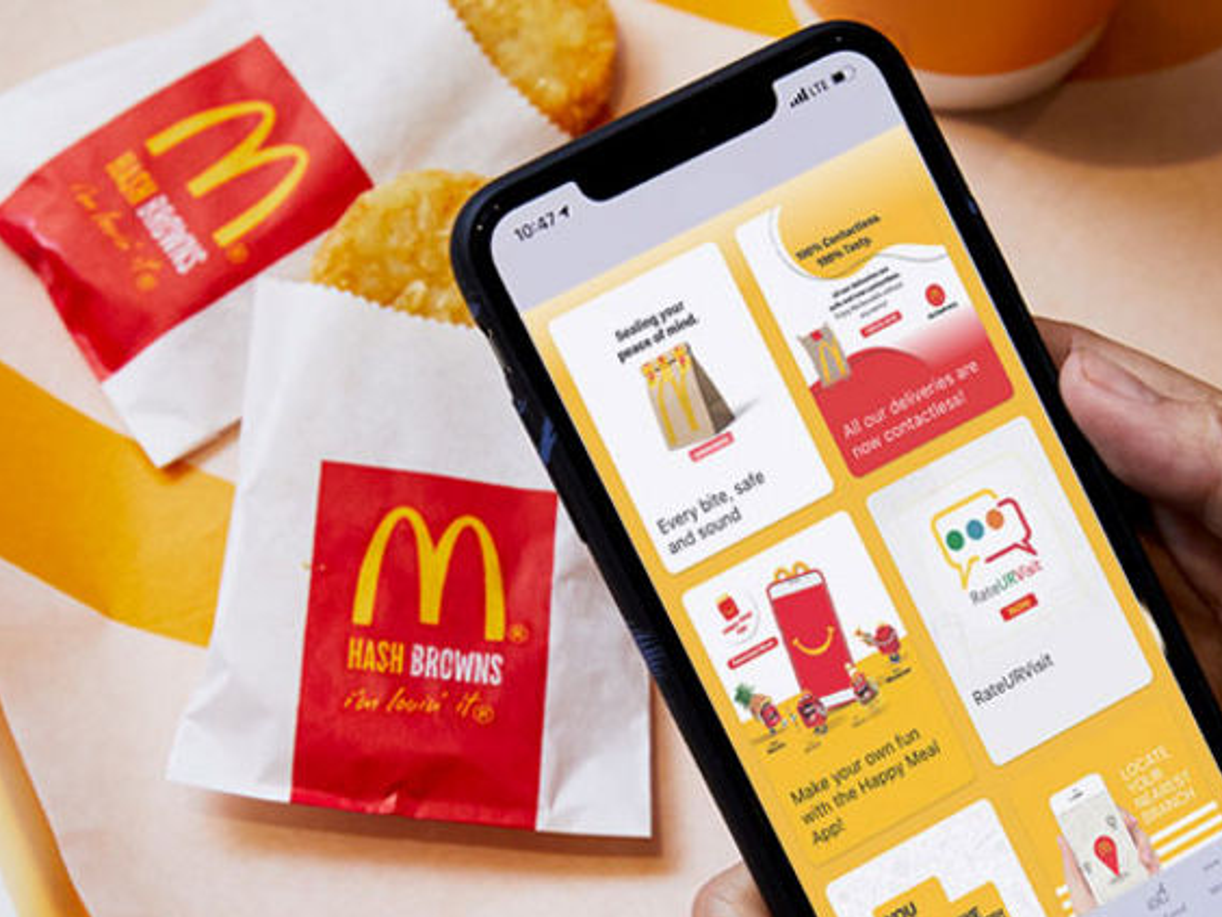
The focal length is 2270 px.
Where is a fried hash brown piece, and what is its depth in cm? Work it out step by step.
Position in the image: (401, 243)
Endpoints: (336, 289), (477, 176)
Apparent size = sqrt((477 - 336)^2 + (289 - 176)^2) = 181 px
True size ≈ 3.1 cm
Distance = focal length * true size / apparent size = 2270 * 3.1 / 181 = 38.9 cm
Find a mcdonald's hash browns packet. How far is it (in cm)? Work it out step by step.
Position in the image: (406, 597)
Endpoints: (278, 282), (508, 824)
Apparent size = sqrt((508 - 278)^2 + (824 - 282)^2) = 589 px
True size ≈ 10.0 cm
Distance = focal length * true size / apparent size = 2270 * 10.0 / 589 = 38.5 cm
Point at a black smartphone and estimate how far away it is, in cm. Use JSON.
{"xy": [874, 564], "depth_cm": 34.8}
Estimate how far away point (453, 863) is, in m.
0.387
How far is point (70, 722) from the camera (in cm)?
39.1
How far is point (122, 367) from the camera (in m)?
0.396
